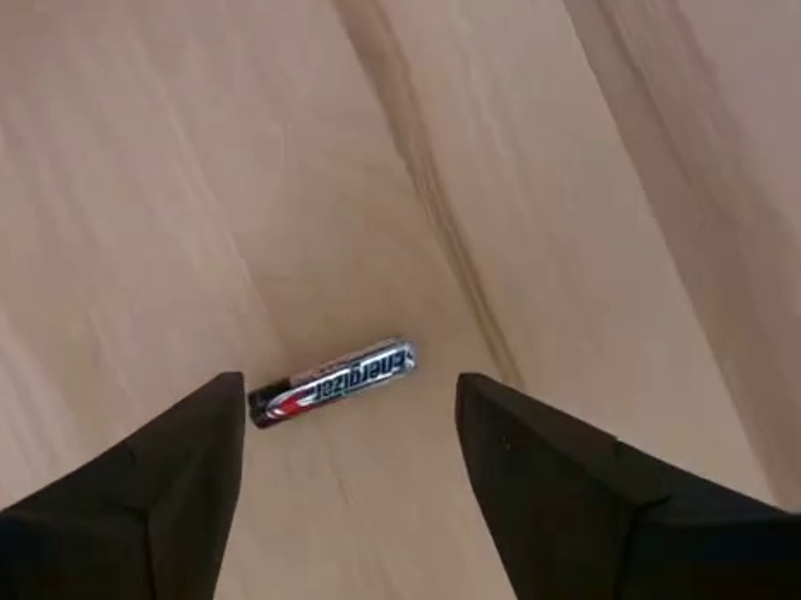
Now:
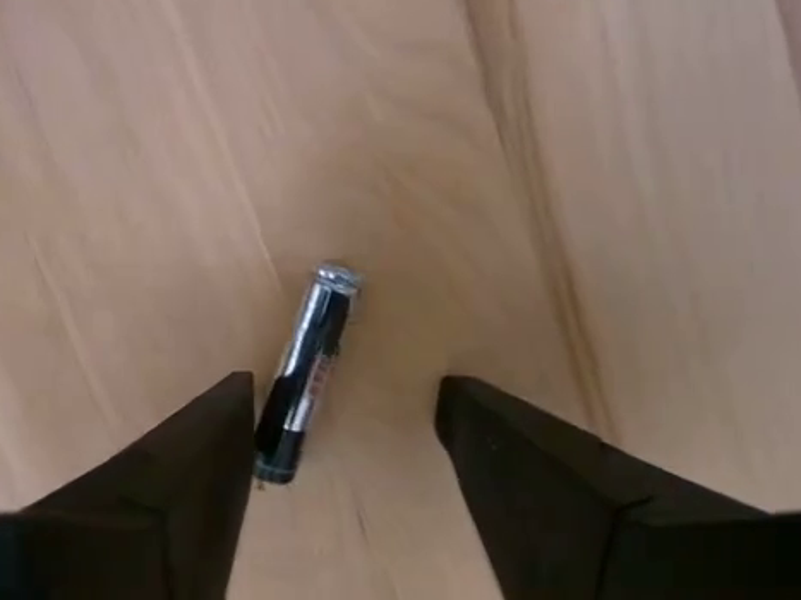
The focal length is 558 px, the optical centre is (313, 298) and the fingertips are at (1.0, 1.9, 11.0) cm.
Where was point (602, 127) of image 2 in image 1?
[483, 164]
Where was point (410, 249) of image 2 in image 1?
[357, 269]
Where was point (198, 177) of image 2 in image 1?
[198, 231]
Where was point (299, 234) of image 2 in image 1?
[276, 266]
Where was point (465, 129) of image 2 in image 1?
[384, 172]
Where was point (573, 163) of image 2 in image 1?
[466, 191]
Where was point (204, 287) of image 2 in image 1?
[208, 312]
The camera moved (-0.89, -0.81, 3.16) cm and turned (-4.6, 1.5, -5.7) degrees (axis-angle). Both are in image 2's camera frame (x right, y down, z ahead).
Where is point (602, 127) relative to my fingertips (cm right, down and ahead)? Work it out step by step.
Match in image 1: (483, 164)
Lens distortion: small
Without the rotation = (483, 164) rotated by (4.6, -1.5, 5.7) degrees = (485, 134)
Disparity in x = 485 − 602 = -117 px
Pixels from centre = 485 − 313 = 172 px
Depth = (focal length × move right − pixels from centre × move ahead) / disparity = (558 × (-0.89) − 172 × 3.16) / (-117) = (-496.62 − 543.52) / (-117) = -1040.14 / (-117) = 8.9 cm
Right of the camera = (x − centre x) × depth / focal length = (602 − 313) × 8.9 / 558 = 4.6 cm
Down from the camera = (y − centre y) × depth / focal length = (127 − 298) × 8.9 / 558 = -2.7 cm
Offset = (right, down, depth) − fingertips = (4.6, -2.7, 8.9) − (1.0, 1.9, 11.0) = (3.6, -4.6, -2.1) cm
Would closing now pinch that exact spot? no
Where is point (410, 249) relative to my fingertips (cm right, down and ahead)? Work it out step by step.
Match in image 1: (357, 269)
Lens distortion: small
Without the rotation = (357, 269) rotated by (4.6, -1.5, 5.7) degrees = (348, 228)
Disparity in x = 348 − 410 = -62 px
Pixels from centre = 348 − 313 = 35 px
Depth = (focal length × move right − pixels from centre × move ahead) / disparity = (558 × (-0.89) − 35 × 3.16) / (-62) = (-496.62 − 110.6) / (-62) = -607.22 / (-62) = 9.8 cm
Right of the camera = (x − centre x) × depth / focal length = (410 − 313) × 9.8 / 558 = 1.7 cm
Down from the camera = (y − centre y) × depth / focal length = (249 − 298) × 9.8 / 558 = -0.9 cm
Offset = (right, down, depth) − fingertips = (1.7, -0.9, 9.8) − (1.0, 1.9, 11.0) = (0.7, -2.8, -1.2) cm
Would closing now pinch that exact spot? no
